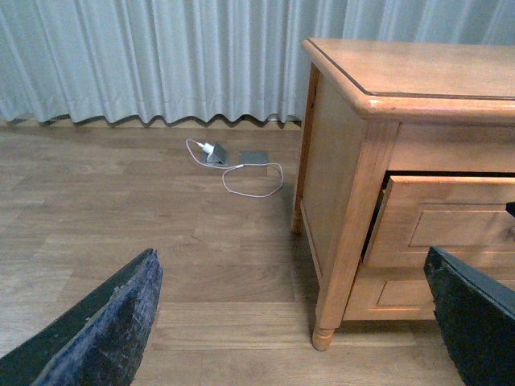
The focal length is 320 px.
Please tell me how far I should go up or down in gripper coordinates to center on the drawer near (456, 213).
down by 16.2 centimeters
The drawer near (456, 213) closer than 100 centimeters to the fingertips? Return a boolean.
true
